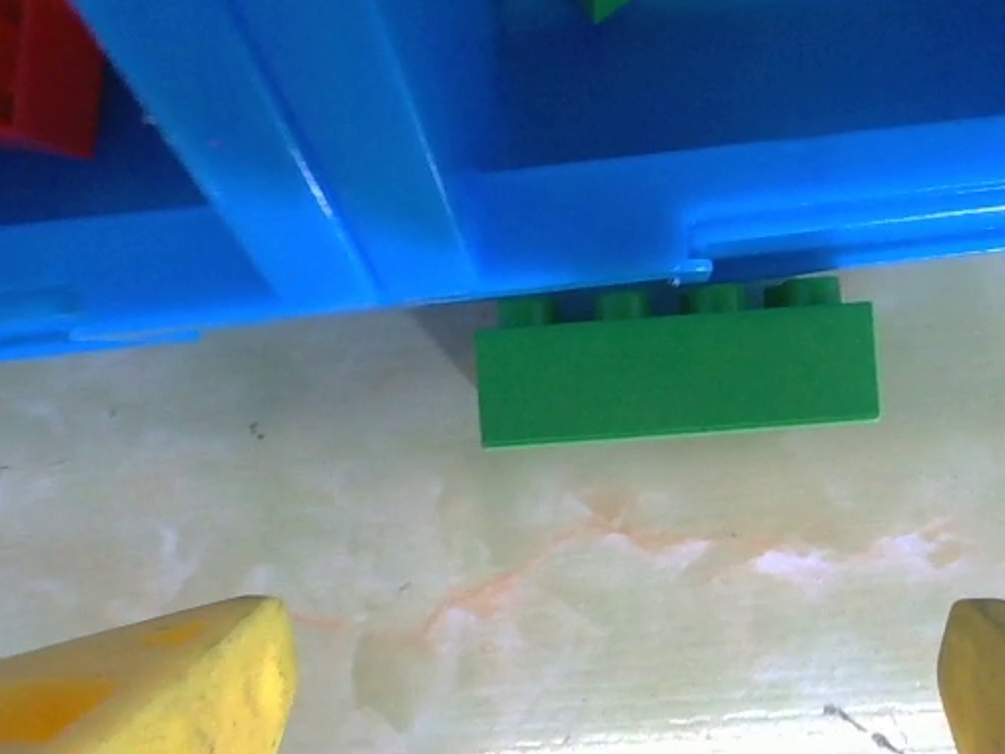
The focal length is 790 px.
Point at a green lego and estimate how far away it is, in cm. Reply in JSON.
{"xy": [722, 366], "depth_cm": 12.3}
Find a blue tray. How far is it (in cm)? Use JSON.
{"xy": [874, 76], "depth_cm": 15.1}
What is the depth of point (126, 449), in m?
0.16
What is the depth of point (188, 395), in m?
0.15
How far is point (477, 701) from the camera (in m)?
0.16
